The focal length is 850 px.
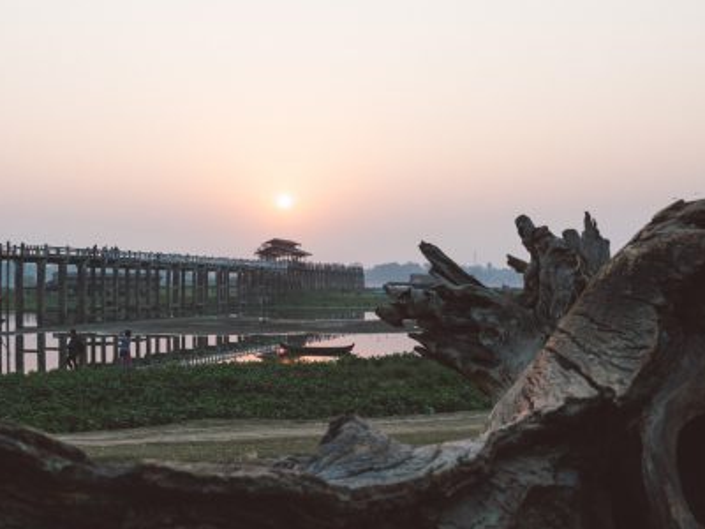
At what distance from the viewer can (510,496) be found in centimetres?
369

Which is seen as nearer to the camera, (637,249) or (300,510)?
(300,510)

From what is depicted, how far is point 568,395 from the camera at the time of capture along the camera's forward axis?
417 centimetres

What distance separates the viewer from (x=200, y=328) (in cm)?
5626

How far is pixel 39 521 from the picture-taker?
2674 millimetres

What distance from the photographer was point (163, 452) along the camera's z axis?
1291cm

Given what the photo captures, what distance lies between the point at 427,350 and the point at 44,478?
17.8 feet

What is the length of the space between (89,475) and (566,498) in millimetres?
2205

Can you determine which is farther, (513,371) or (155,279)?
(155,279)

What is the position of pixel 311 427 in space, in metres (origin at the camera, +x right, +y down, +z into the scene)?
(-0.85, 3.35, 17.30)

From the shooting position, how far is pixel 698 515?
4.48 meters

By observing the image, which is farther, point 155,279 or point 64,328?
point 155,279

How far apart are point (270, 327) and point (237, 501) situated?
56.8 m

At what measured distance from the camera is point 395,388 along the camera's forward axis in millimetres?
22194

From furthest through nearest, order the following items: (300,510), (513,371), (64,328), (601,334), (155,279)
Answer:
(155,279), (64,328), (513,371), (601,334), (300,510)

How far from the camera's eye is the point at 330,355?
37803mm

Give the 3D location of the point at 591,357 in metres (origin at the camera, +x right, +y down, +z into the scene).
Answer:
(1.25, 0.49, 4.56)

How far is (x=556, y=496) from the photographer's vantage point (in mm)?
3845

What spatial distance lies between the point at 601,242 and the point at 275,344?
39.4m

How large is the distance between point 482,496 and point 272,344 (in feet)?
142

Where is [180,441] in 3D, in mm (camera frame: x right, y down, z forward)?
(-3048, 3147, 14797)

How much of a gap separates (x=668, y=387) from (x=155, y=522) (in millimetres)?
2642

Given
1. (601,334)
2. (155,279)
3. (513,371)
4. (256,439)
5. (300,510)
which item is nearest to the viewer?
(300,510)
